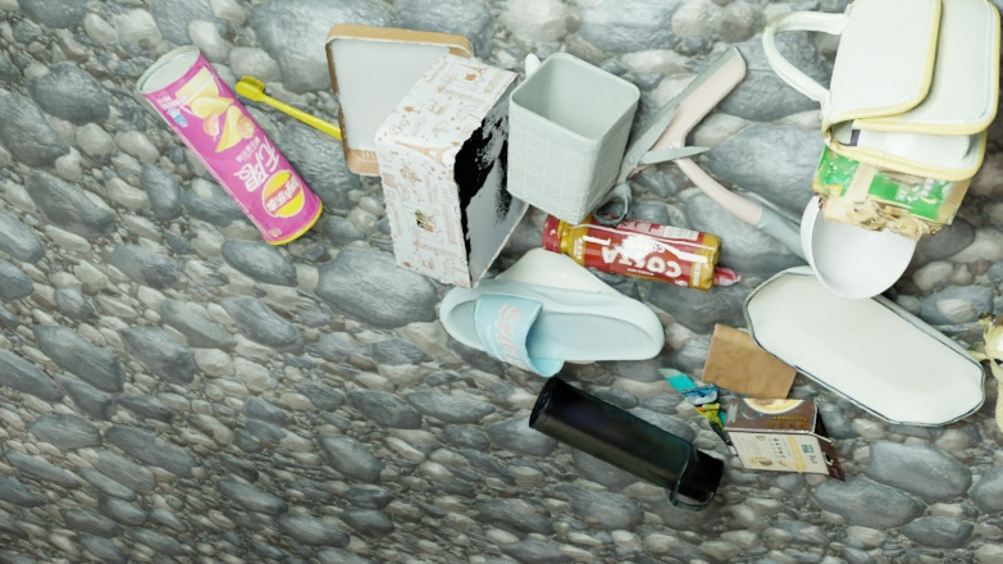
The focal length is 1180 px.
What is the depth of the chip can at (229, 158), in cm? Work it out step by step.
Edges: (158, 59), (306, 232)
Actual size parallel to the image plane ~ 22.9 cm
Size in pixels = sqrt((306 - 158)**2 + (232 - 59)**2) = 228 px
Depth = focal length * actual size / size in pixels = 1180 * 22.9 / 228 = 118.5 cm
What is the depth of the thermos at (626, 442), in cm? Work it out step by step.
Edges: (537, 396), (716, 490)
Actual size parallel to the image plane ~ 24.6 cm
Size in pixels = sqrt((716 - 537)**2 + (490 - 396)**2) = 202 px
Depth = focal length * actual size / size in pixels = 1180 * 24.6 / 202 = 143.7 cm
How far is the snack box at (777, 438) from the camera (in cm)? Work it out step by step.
Edges: (725, 431), (831, 442)
Actual size parallel to the image plane ~ 12.3 cm
Size in pixels = sqrt((831 - 725)**2 + (442 - 431)**2) = 107 px
Depth = focal length * actual size / size in pixels = 1180 * 12.3 / 107 = 135.6 cm
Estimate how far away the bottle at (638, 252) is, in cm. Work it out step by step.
Edges: (541, 239), (736, 275)
Actual size parallel to the image plane ~ 19.8 cm
Size in pixels = sqrt((736 - 541)**2 + (275 - 239)**2) = 198 px
Depth = focal length * actual size / size in pixels = 1180 * 19.8 / 198 = 118.0 cm
